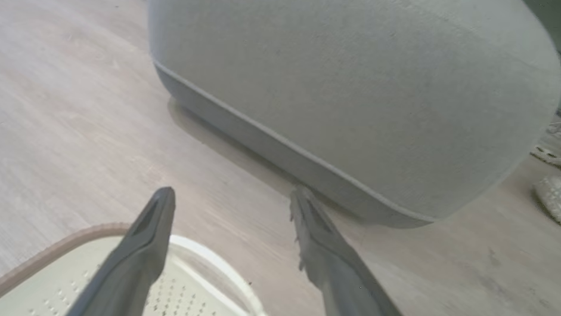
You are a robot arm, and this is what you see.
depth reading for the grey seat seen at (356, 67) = 38 centimetres
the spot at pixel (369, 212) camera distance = 50 centimetres
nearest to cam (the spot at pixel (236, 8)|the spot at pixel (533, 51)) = the spot at pixel (533, 51)
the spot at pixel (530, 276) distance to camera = 64 centimetres
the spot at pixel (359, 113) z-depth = 40 centimetres
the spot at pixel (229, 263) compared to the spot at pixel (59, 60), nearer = the spot at pixel (229, 263)
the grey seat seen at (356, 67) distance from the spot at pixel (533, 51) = 18 centimetres
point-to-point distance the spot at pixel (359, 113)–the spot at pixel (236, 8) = 22 centimetres
